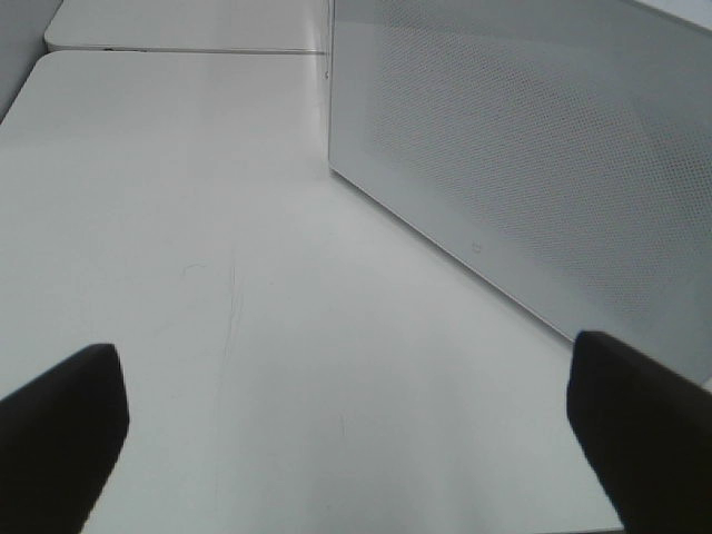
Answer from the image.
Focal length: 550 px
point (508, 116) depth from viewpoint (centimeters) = 34.5
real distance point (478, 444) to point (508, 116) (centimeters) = 21.2
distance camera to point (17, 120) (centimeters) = 56.8
